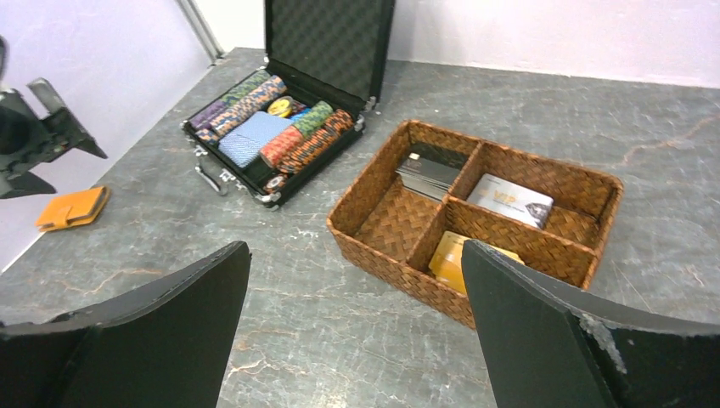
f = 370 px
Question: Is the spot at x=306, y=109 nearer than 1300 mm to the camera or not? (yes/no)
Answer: Yes.

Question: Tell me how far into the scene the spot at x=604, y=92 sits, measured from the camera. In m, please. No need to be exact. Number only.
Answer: 0.54

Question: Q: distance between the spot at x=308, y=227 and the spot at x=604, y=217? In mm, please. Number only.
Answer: 353

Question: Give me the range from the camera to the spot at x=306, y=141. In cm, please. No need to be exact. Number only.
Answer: 56

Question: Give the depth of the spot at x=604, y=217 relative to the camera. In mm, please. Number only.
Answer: 377

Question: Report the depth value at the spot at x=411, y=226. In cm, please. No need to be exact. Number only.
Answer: 48

